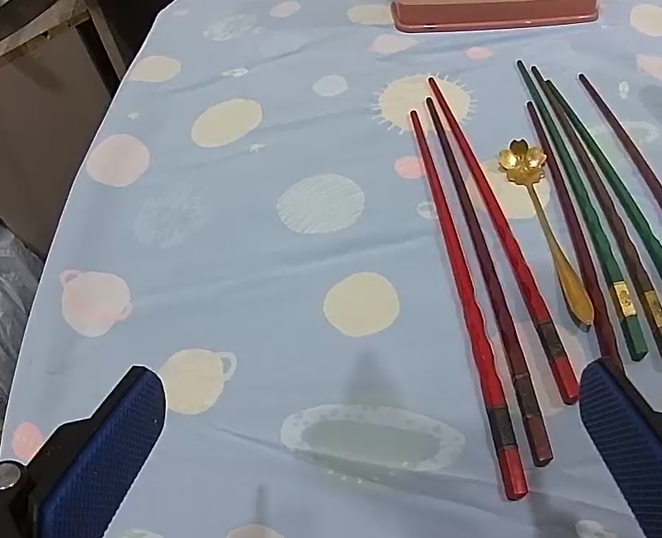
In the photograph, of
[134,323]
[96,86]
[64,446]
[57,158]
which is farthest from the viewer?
[57,158]

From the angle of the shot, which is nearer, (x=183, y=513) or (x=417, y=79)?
(x=183, y=513)

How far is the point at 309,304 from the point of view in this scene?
0.809 feet

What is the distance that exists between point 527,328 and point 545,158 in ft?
0.375

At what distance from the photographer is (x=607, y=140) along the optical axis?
278mm

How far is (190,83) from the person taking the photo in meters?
0.386

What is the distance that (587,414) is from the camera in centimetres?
10.7

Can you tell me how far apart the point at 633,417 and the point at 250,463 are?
162 mm

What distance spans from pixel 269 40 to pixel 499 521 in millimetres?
400

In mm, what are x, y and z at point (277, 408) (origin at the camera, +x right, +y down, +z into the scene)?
(-24, 61, 218)

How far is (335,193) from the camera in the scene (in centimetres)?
28.7

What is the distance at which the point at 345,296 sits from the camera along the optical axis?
9.67 inches

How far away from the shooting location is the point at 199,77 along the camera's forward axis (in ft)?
1.279

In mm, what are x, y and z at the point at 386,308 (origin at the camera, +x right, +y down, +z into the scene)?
(26, 19, 238)

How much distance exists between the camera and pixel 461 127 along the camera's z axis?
1.001 ft

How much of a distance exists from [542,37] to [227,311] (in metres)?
0.322

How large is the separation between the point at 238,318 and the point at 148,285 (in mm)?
61

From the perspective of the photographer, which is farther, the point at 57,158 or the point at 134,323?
the point at 57,158

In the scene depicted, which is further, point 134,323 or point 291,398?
point 134,323

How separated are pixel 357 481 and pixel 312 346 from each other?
6.7 centimetres

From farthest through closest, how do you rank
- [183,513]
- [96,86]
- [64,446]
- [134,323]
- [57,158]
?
[57,158] > [96,86] > [134,323] > [183,513] > [64,446]

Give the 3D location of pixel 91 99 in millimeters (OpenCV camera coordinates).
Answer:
(-393, -263, 725)

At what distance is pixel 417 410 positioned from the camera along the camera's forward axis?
206mm
